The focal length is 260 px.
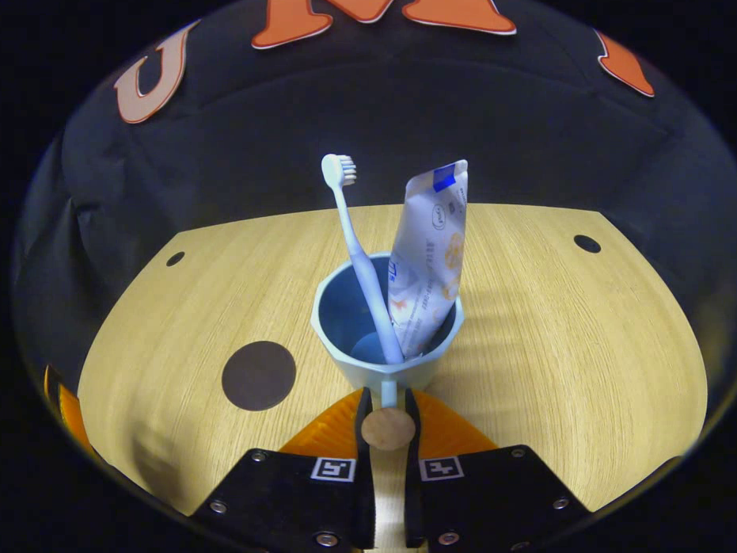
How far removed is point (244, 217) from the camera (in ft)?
1.59

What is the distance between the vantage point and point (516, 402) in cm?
15.7

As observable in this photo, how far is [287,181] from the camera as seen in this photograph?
0.43 m

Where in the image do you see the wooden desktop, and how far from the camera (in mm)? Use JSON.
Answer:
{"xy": [556, 345], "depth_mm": 186}

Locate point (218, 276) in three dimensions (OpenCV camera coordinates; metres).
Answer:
(-0.232, 0.000, 0.345)

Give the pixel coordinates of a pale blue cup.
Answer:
(355,344)

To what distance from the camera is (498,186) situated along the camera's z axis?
0.40 metres

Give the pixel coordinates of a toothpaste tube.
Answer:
(427, 267)

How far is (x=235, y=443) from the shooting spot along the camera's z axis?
0.15m

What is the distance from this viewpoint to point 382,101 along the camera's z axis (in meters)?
0.29

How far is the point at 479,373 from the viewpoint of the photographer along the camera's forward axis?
0.19 meters

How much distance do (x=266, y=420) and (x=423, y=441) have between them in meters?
0.16

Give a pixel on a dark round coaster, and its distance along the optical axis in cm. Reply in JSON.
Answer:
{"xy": [259, 375], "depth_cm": 21.2}

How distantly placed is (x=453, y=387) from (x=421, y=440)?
0.409 ft

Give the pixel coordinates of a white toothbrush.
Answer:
[354,235]

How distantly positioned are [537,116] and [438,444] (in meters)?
0.47

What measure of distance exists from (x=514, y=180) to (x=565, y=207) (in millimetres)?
151

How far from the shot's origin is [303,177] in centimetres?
42.4

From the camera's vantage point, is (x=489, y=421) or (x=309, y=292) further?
(x=309, y=292)

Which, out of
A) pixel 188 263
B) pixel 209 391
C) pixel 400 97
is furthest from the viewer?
pixel 188 263

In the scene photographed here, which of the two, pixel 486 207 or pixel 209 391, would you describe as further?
pixel 486 207

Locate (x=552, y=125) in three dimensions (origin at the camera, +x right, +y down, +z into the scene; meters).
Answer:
(0.293, -0.285, 0.259)
